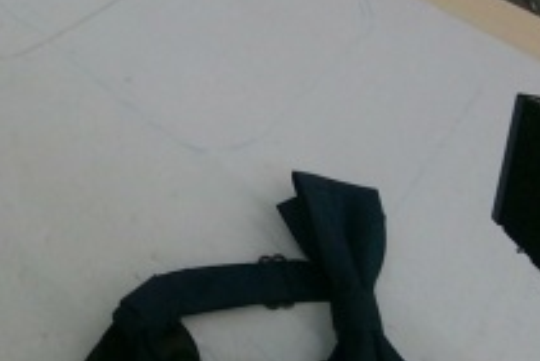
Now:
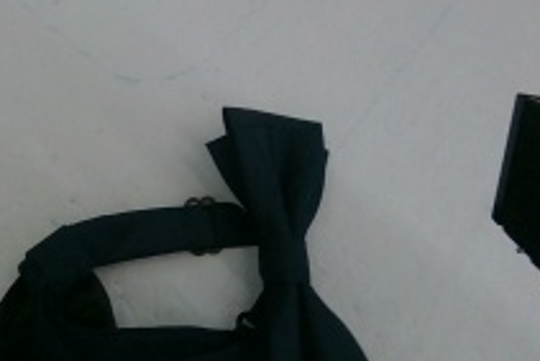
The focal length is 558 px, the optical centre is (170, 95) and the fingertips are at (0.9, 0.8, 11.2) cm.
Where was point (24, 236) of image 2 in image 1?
[110, 289]
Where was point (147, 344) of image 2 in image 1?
out of view
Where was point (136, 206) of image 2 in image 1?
[213, 262]
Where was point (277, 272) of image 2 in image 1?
[352, 322]
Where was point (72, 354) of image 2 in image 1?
out of view
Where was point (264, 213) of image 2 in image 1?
[335, 268]
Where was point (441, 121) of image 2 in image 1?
[484, 191]
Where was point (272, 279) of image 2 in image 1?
[347, 329]
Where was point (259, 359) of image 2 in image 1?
out of view
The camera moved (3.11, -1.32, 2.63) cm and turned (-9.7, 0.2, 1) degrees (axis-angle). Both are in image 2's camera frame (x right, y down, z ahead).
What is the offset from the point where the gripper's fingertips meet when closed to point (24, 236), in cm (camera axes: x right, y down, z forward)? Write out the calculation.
In image 1: (110, 289)
Lens distortion: small
With the camera's turn undone = (110, 289) rotated by (9.7, -0.2, -1) degrees = (113, 189)
Shift in x = 113 - 24 = 89 px
Pixels from centre = 113 - 170 = -57 px
Depth = (focal length · move right - pixels from centre · move ahead) / shift = (558 · 3.11 - (-57) · 2.63) / 89 = (1735.38 - (-149.91)) / 89 = 1885.29 / 89 = 21.2 cm
Right of the camera = (x - centre x) · depth / focal length = (24 - 170) · 21.2 / 558 = -5.5 cm
Down from the camera = (y - centre y) · depth / focal length = (236 - 95) · 21.2 / 558 = 5.4 cm
Offset = (right, down, depth) - fingertips = (-5.5, 5.4, 21.2) - (0.9, 0.8, 11.2) = (-6.4, 4.6, 10.0) cm
Would the fingertips close on that exact spot? no
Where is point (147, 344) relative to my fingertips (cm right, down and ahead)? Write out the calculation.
In image 1: out of view, so can't triangulate
Depth ≈ 17.9 cm
Right of the camera = (x - centre x) · depth / focal length = (147 - 170) · 17.9 / 558 = -0.7 cm
Down from the camera = (y - centre y) · depth / focal length = (344 - 95) · 17.9 / 558 = 8.0 cm
Offset = (right, down, depth) - fingertips = (-0.7, 8.0, 17.9) - (0.9, 0.8, 11.2) = (-1.6, 7.2, 6.7) cm
Would the fingertips close on that exact spot? no
